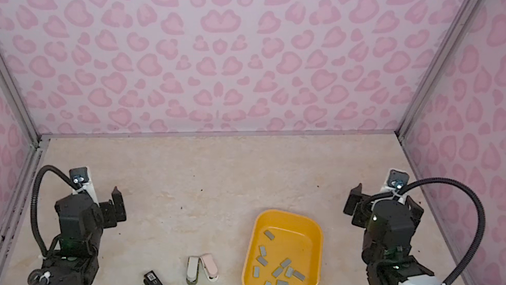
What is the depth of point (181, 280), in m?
0.93
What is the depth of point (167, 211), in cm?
105.5
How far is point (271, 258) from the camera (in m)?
0.96
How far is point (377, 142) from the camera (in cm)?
122.6
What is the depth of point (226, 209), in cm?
105.9
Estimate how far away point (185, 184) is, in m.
1.11
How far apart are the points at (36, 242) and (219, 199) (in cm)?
53.5
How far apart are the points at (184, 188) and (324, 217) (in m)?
0.40
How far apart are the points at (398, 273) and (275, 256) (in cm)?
36.0
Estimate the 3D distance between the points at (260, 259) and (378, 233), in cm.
34.8
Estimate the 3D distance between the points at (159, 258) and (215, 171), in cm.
31.1
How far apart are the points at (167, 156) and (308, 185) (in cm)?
42.6
